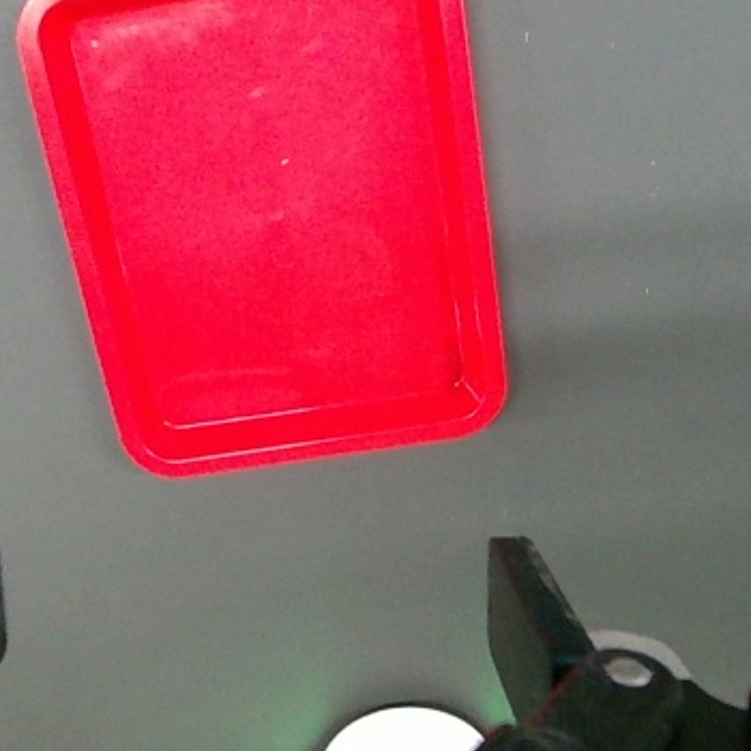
1. up/down in my cam frame to face the red tray at (x=273, y=185)
up
2. From the fingertips, how far forward (along the gripper axis) is the red tray at (x=273, y=185)?
~39 cm
